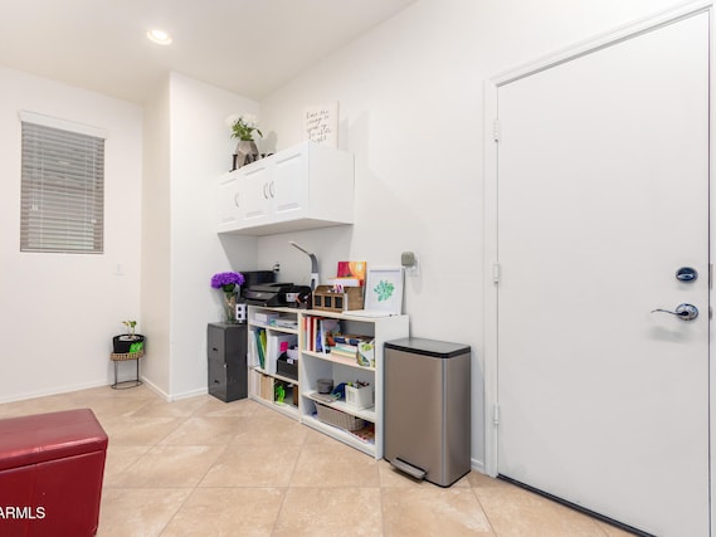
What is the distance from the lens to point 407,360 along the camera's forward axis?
82.5 inches

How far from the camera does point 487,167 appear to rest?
2.08 m

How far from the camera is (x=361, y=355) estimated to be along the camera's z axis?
7.75ft

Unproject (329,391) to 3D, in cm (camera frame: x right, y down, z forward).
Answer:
(-20, 87, 270)

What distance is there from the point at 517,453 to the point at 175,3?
3.38 meters

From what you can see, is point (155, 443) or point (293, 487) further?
point (155, 443)

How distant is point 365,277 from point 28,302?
300 cm

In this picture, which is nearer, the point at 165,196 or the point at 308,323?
the point at 308,323

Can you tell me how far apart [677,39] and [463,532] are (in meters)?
2.17

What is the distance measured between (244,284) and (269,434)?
4.69ft

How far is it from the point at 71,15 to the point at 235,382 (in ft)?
9.60

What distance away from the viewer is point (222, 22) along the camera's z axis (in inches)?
106

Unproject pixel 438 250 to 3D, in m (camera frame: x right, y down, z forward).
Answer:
(0.48, -0.11, 2.31)

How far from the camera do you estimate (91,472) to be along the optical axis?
1523 millimetres

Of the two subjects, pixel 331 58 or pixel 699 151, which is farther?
pixel 331 58

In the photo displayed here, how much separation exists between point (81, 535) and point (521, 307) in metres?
2.16

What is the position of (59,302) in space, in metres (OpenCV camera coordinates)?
(-2.72, 0.31, 3.52)

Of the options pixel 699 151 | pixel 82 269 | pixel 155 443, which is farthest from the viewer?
pixel 82 269

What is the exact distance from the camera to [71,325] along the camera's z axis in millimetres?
3573

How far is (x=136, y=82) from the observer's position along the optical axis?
3.51 m

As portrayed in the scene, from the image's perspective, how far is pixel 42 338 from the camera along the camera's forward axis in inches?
135

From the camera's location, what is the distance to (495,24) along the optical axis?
2085mm

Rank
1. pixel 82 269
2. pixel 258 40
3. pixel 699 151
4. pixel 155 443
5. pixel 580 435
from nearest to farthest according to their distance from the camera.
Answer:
pixel 699 151 → pixel 580 435 → pixel 155 443 → pixel 258 40 → pixel 82 269
